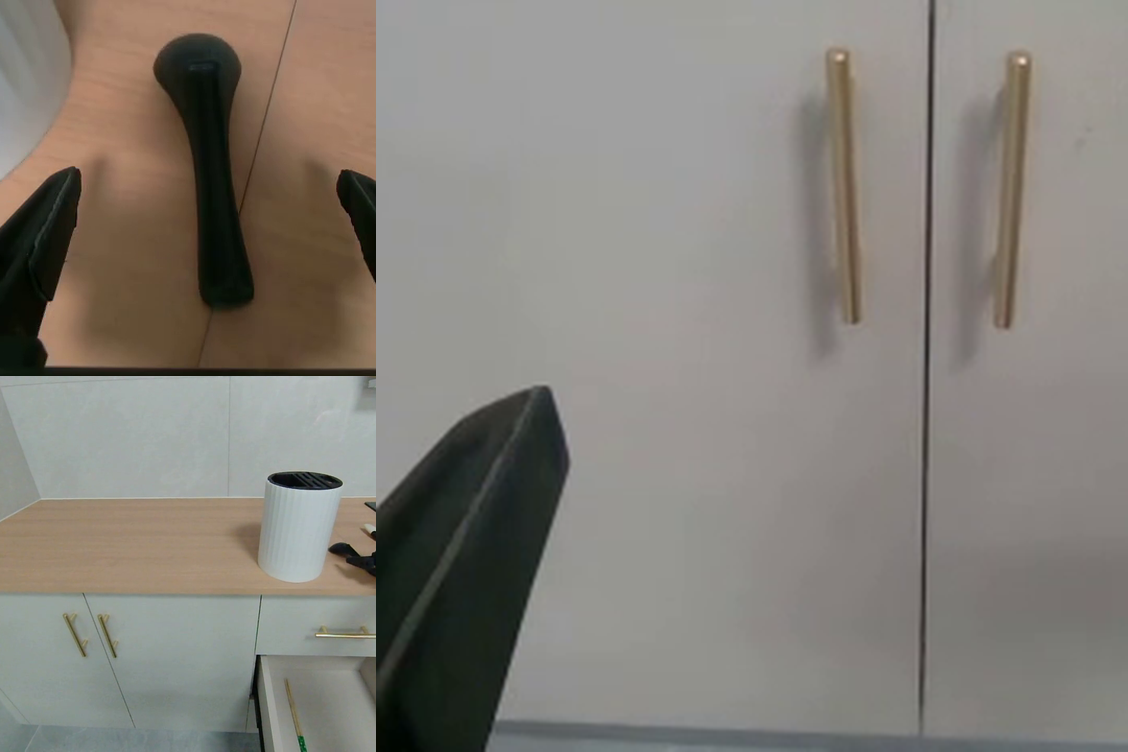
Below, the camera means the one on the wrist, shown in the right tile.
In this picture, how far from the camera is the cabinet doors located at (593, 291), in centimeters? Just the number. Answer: 58.3
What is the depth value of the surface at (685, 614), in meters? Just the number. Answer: 0.760
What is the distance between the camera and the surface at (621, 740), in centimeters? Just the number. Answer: 96.6
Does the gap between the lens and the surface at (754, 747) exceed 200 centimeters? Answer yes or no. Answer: No.
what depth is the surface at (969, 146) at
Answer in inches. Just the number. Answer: 19.6
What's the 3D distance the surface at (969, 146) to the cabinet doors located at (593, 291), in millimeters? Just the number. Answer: 217
